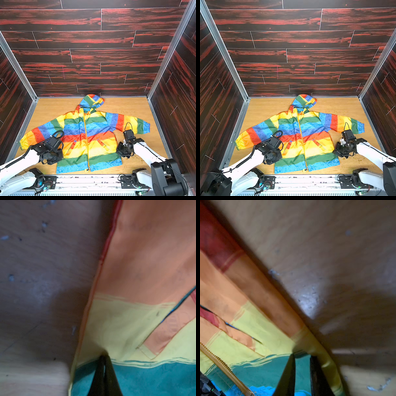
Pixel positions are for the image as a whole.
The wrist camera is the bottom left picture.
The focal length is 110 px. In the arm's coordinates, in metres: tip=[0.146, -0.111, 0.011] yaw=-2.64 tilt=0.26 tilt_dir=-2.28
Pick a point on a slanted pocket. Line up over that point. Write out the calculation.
Slanted pocket: pixel (179, 319)
Going straight down, the gripper lands at: (100, 360)
Gap right in the picture ≈ 0.067 m
Gap up in the picture ≈ 0.031 m
Picture right, in the arm's axes = (cos(yaw), sin(yaw)) = (cos(-2.64), sin(-2.64)) = (-0.877, -0.481)
Picture up, in the arm's axes = (-sin(yaw), cos(yaw)) = (0.481, -0.877)
Move = gap right · picture right + gap up · picture up = 0.067 · (-0.877, -0.481) + 0.031 · (0.481, -0.877) = (-0.044, -0.059) m
Goal = tip + move = (0.146, -0.111) + (-0.044, -0.059) = (0.102, -0.170) m
Length of the move = √((-0.044)² + (-0.059)²) = 0.074 m
Lined up before the move (within 0.02 m)? 0.074 ≥ 0.02, so no
